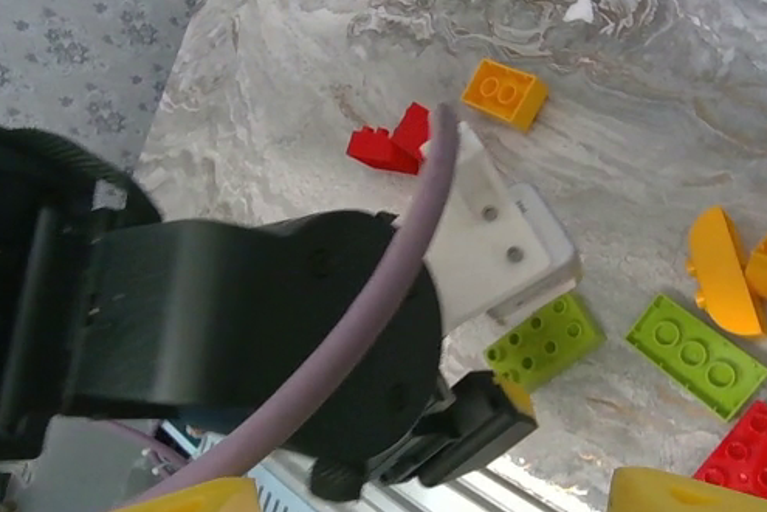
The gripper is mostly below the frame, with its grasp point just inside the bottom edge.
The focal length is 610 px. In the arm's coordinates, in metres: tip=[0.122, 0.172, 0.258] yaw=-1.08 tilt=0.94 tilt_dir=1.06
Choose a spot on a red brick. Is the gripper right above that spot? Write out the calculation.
Red brick: at (766, 444)
Going straight down, the gripper lands at: (739, 470)
Error right in the image ≈ 0.012 m
Error up in the image ≈ 0.010 m
Image right, in the arm's axes = (cos(yaw), sin(yaw)) = (cos(-1.08), sin(-1.08)) = (0.471, -0.882)
Image up, in the arm's axes = (-sin(yaw), cos(yaw)) = (0.882, 0.471)
Move = error right * image right + error up * image up = 0.012 * (0.471, -0.882) + 0.010 * (0.882, 0.471) = (0.014, -0.006) m
Target = tip + move = (0.122, 0.172) + (0.014, -0.006) = (0.136, 0.166) m
Length of the move = sqrt(0.014^2 + (-0.006)^2) = 0.015 m
Lined up (within 0.02 m)? 0.015 < 0.02, so yes
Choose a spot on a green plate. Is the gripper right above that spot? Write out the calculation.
Green plate: at (699, 354)
Going straight down, the gripper lands at: (739, 470)
Error right in the image ≈ -0.011 m
Error up in the image ≈ 0.055 m
Image right, in the arm's axes = (cos(yaw), sin(yaw)) = (cos(-1.08), sin(-1.08)) = (0.471, -0.882)
Image up, in the arm's axes = (-sin(yaw), cos(yaw)) = (0.882, 0.471)
Move = error right * image right + error up * image up = -0.011 * (0.471, -0.882) + 0.055 * (0.882, 0.471) = (0.043, 0.036) m
Target = tip + move = (0.122, 0.172) + (0.043, 0.036) = (0.165, 0.208) m
Length of the move = sqrt(0.043^2 + 0.036^2) = 0.056 m
Lined up (within 0.02 m)? 0.056 >= 0.02, so no
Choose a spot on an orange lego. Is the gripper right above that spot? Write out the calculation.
Orange lego: at (502, 93)
Going straight down, the gripper lands at: (739, 470)
Error right in the image ≈ -0.101 m
Error up in the image ≈ 0.231 m
Image right, in the arm's axes = (cos(yaw), sin(yaw)) = (cos(-1.08), sin(-1.08)) = (0.471, -0.882)
Image up, in the arm's axes = (-sin(yaw), cos(yaw)) = (0.882, 0.471)
Move = error right * image right + error up * image up = -0.101 * (0.471, -0.882) + 0.231 * (0.882, 0.471) = (0.156, 0.198) m
Target = tip + move = (0.122, 0.172) + (0.156, 0.198) = (0.278, 0.370) m
Length of the move = sqrt(0.156^2 + 0.198^2) = 0.252 m
Lined up (within 0.02 m)? 0.252 >= 0.02, so no
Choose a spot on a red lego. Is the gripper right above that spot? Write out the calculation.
Red lego: at (391, 145)
Going straight down, the gripper lands at: (739, 470)
Error right in the image ≈ -0.187 m
Error up in the image ≈ 0.219 m
Image right, in the arm's axes = (cos(yaw), sin(yaw)) = (cos(-1.08), sin(-1.08)) = (0.471, -0.882)
Image up, in the arm's axes = (-sin(yaw), cos(yaw)) = (0.882, 0.471)
Move = error right * image right + error up * image up = -0.187 * (0.471, -0.882) + 0.219 * (0.882, 0.471) = (0.105, 0.268) m
Target = tip + move = (0.122, 0.172) + (0.105, 0.268) = (0.227, 0.440) m
Length of the move = sqrt(0.105^2 + 0.268^2) = 0.288 m
Lined up (within 0.02 m)? 0.288 >= 0.02, so no
